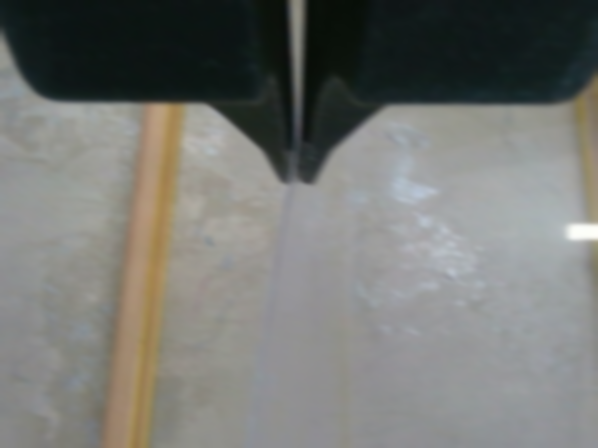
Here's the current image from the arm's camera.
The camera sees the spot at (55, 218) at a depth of 24.7 centimetres.
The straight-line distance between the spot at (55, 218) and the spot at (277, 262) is 14.0 centimetres.
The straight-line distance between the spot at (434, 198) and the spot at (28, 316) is 26.8 centimetres.
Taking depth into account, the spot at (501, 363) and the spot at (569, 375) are 4.8 centimetres apart.
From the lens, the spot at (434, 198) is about 28.3 centimetres away.
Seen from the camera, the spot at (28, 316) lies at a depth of 23.5 centimetres.
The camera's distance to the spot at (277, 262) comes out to 26.0 centimetres.
